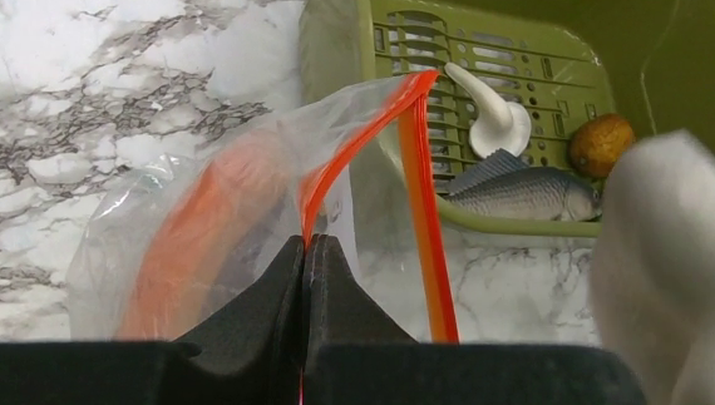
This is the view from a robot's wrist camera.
the spot at pixel (50, 118) range from camera: 14.7 inches.
depth at the spot at pixel (30, 40): 15.0 inches.
camera range to the spot at pixel (309, 260): 4.9 inches.
the spot at pixel (57, 104) camera distance: 14.9 inches.
the spot at pixel (326, 68)-the spot at pixel (528, 182) closer to camera: The spot at pixel (326, 68).
the spot at pixel (294, 102) distance from viewpoint: 18.1 inches.
Distance (the spot at pixel (326, 68), the spot at pixel (528, 182)): 8.1 inches.
